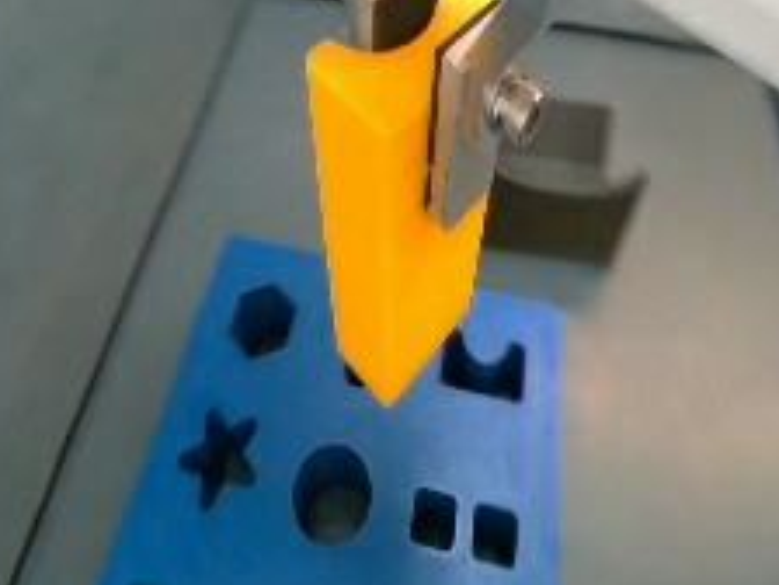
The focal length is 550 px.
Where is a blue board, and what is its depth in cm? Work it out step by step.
Position in the image: (436, 572)
Edge pixels: (140, 477), (558, 477)
Span in pixels = 558 - 140 = 418 px
True span ≈ 23.2 cm
Distance = focal length * true span / span in pixels = 550 * 23.2 / 418 = 30.5 cm
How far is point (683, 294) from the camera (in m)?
0.418
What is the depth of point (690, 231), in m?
0.446
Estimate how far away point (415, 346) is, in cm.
18.6
